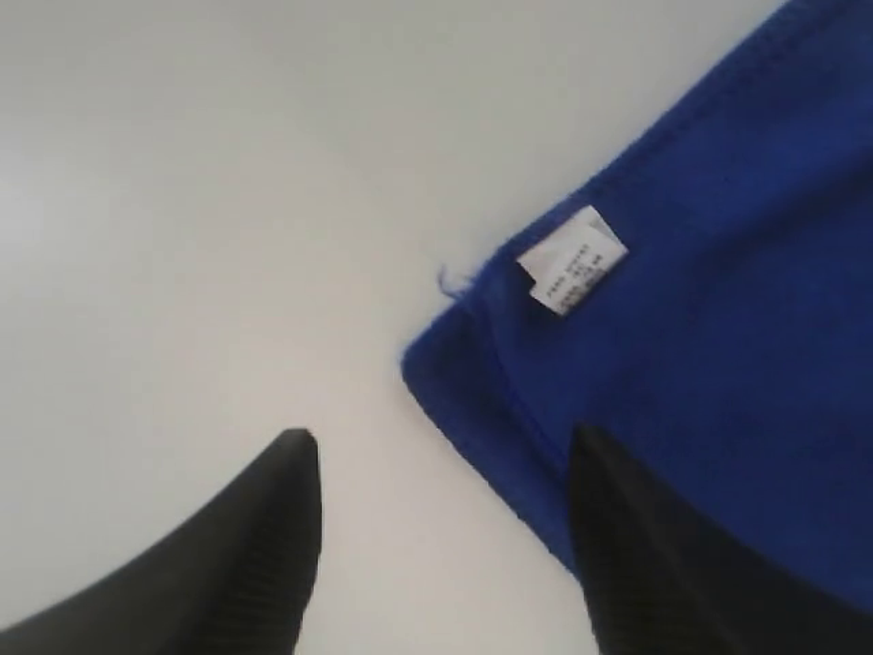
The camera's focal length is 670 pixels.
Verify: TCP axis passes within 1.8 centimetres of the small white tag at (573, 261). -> nope
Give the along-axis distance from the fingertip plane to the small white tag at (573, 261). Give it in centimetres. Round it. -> 9 centimetres
